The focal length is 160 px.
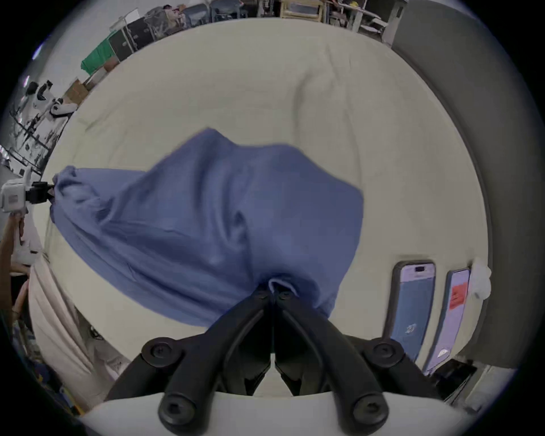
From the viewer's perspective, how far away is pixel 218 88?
198 mm

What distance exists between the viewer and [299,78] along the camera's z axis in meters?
0.189

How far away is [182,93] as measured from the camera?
20.0 centimetres

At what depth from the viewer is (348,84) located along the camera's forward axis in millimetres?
195

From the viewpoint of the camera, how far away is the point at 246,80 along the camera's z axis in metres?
0.200
